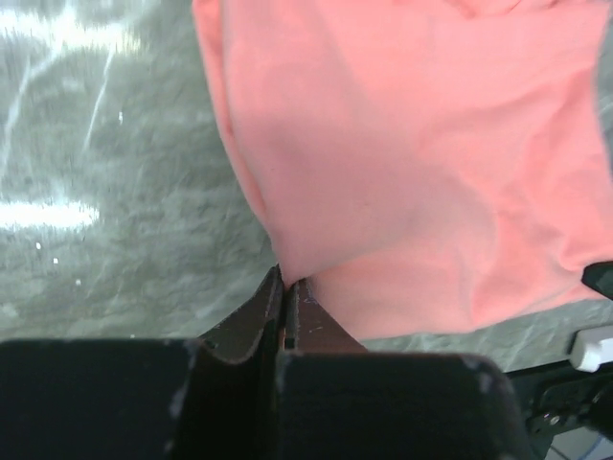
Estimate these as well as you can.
Between the point at (x=463, y=81) and the point at (x=533, y=400), the one closer to the camera is the point at (x=463, y=81).
Of the point at (x=173, y=68) and the point at (x=501, y=65), the one farther from the camera is the point at (x=501, y=65).
The distance between the lens and the point at (x=27, y=260) is 7in.
In this image, the depth of the point at (x=81, y=239) is roughly 8in.
Measured in 3D, the distance from the point at (x=501, y=65) to the point at (x=27, y=260) is 11in.
The point at (x=412, y=151) sits 8in from the camera.
The actual distance between the point at (x=463, y=81) and the point at (x=533, y=400) is close to 13in.
